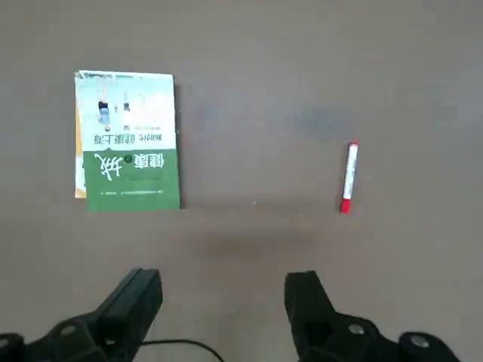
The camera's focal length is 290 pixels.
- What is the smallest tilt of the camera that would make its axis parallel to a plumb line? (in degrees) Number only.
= 7
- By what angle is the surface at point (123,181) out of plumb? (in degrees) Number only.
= 89
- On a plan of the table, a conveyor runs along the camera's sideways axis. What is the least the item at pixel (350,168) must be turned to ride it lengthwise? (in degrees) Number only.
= 85
